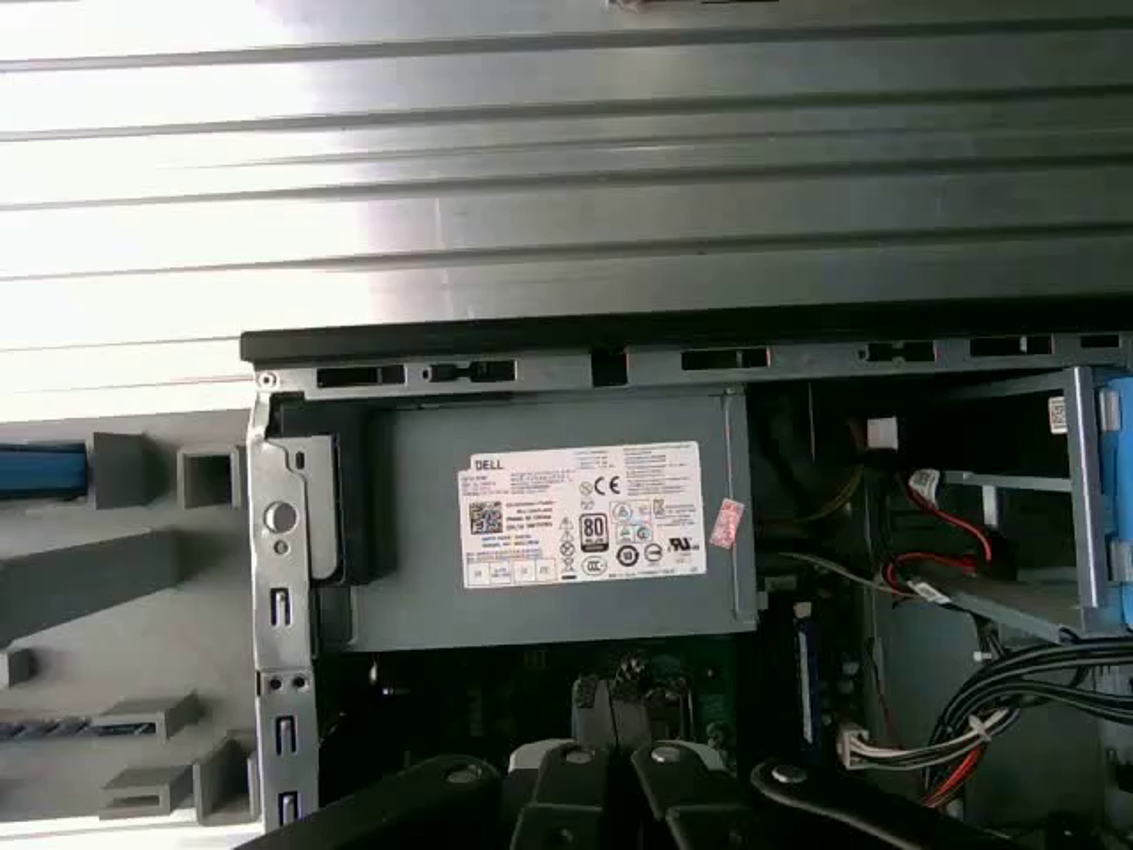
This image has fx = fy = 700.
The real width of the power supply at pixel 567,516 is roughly 0.10 meters.
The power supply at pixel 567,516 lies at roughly 0.22 meters from the camera.
